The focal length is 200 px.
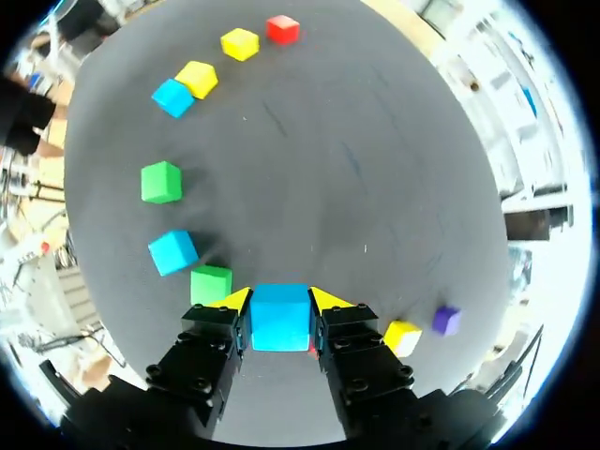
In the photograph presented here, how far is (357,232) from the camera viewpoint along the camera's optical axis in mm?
181

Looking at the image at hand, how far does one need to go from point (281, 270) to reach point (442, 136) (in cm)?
27.4

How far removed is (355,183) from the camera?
183mm

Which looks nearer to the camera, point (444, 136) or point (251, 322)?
point (251, 322)

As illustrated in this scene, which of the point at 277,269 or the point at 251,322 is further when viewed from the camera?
the point at 277,269

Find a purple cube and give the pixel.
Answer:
(446, 320)

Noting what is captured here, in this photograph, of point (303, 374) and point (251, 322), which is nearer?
point (251, 322)

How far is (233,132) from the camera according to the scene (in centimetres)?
17.8

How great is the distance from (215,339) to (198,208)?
0.446 ft

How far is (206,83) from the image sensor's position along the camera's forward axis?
165 mm

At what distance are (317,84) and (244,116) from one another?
9.1 centimetres

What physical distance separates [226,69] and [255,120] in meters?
0.091

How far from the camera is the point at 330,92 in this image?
7.33 inches

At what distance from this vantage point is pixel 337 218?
0.180 m

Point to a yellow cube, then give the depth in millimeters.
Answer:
(402, 335), 152 millimeters

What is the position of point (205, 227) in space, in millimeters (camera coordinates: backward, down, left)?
(-173, 8, 75)

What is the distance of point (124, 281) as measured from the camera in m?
0.164

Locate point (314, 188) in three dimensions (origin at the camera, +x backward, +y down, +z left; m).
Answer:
(-0.180, -0.027, -0.025)

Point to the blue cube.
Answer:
(279, 317)

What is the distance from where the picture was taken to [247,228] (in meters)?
0.175
